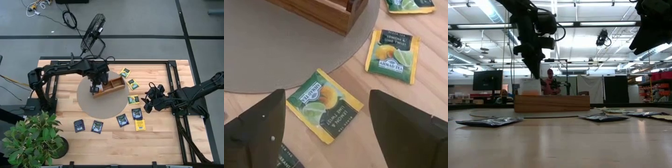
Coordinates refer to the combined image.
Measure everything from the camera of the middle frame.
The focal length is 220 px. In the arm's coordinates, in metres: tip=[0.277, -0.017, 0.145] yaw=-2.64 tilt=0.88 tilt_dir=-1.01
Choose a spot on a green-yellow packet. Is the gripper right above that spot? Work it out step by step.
Green-yellow packet: at (325, 104)
Where the gripper would land: (328, 147)
Gap right in the image ≈ -0.003 m
Gap up in the image ≈ 0.051 m
Image right, in the arm's axes = (cos(yaw), sin(yaw)) = (cos(-2.64), sin(-2.64)) = (-0.877, -0.481)
Image up, in the arm's axes = (-sin(yaw), cos(yaw)) = (0.481, -0.877)
Move = gap right * image right + gap up * image up = -0.003 * (-0.877, -0.481) + 0.051 * (0.481, -0.877) = (0.027, -0.043) m
New position = tip + move = (0.277, -0.017) + (0.027, -0.043) = (0.304, -0.060) m
Length of the move = sqrt(0.027^2 + (-0.043)^2) = 0.051 m
Lined up (within 0.02 m)? 0.051 >= 0.02, so no
